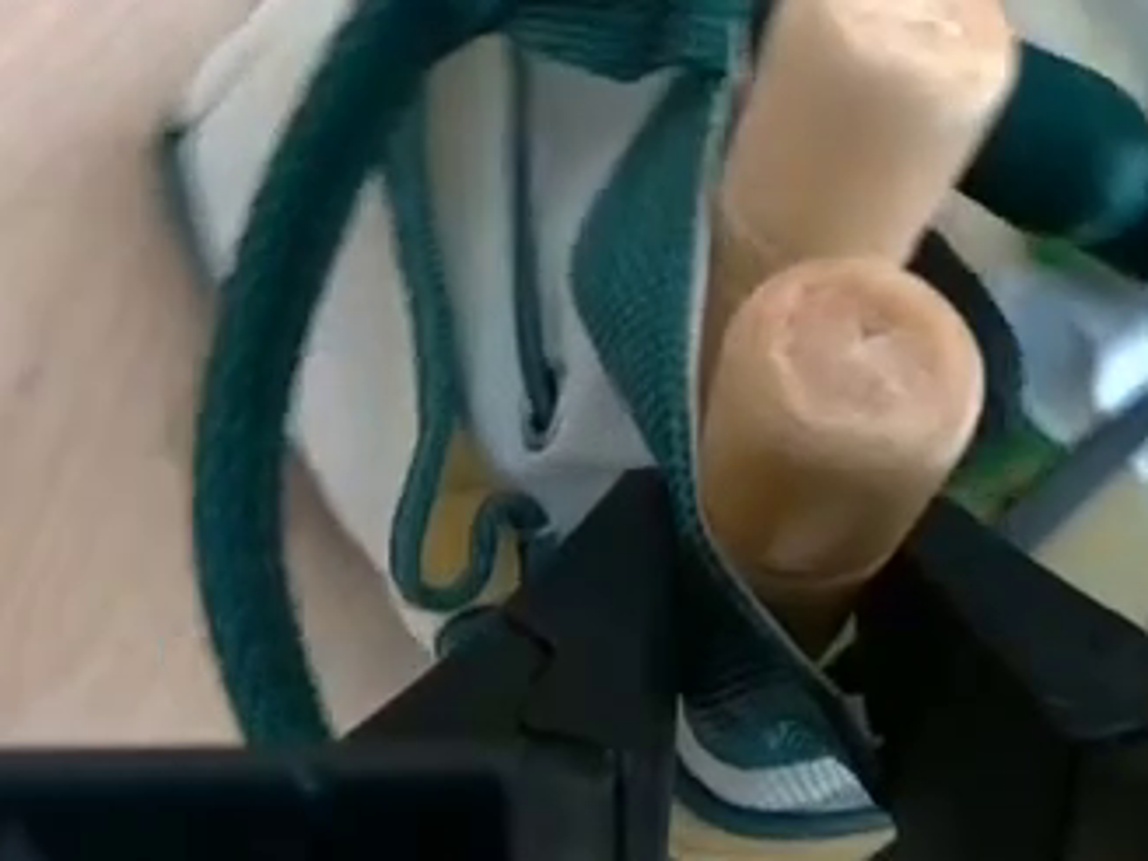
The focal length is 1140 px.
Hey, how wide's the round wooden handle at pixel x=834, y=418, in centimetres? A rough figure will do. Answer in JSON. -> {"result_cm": 2}
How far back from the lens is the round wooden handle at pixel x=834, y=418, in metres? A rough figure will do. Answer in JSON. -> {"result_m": 0.07}
